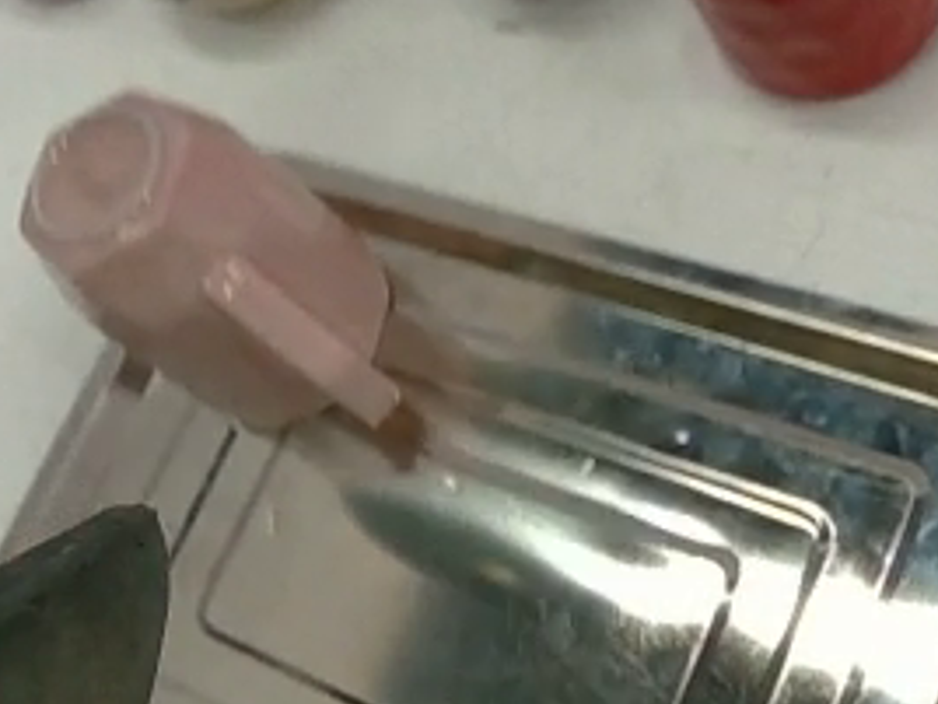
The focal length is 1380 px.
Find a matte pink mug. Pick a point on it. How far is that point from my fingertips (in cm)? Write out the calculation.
Where the fingertips would meet: pixel (557, 544), depth ≈ 14.9 cm
Matte pink mug: pixel (194, 253), depth ≈ 41.5 cm
Forward = object depth − fingertip depth = 41.5 − 14.9 = 26.6 cm
Right of the fingertips ≈ -11.4 cm
Down from the fingertips ≈ -5.4 cm
Total distance = √(forward² + right² + down²) = √(26.6² + (-11.4)² + (-5.4)²) = 29.4 cm
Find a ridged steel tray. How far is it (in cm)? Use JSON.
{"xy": [873, 691], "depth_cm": 38.8}
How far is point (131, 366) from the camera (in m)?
0.523
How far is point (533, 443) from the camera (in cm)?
45.6
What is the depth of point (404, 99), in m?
0.532
